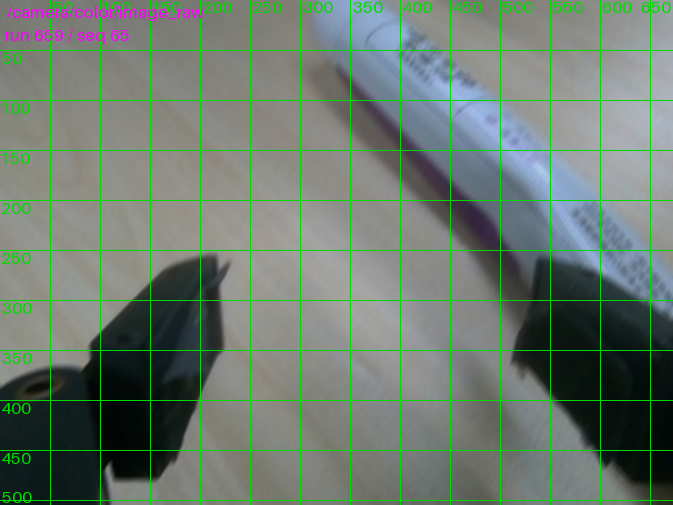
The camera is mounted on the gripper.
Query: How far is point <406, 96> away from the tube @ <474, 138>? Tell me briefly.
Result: Roughly 2.7 cm in a straight line.
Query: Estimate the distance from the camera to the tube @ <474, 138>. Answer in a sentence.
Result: I'd estimate 13.2 cm.
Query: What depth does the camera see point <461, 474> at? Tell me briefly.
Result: About 11.5 cm.
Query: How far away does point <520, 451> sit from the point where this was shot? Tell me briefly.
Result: Around 11.7 cm.
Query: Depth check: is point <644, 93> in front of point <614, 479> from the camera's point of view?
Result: No
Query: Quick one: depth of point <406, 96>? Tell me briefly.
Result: Around 14.5 cm.
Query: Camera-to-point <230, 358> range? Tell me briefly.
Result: Somewhere near 13.1 cm.
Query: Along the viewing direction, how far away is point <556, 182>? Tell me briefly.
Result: Roughly 12.1 cm.
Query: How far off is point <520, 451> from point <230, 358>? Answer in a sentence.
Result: I get 8.1 cm.
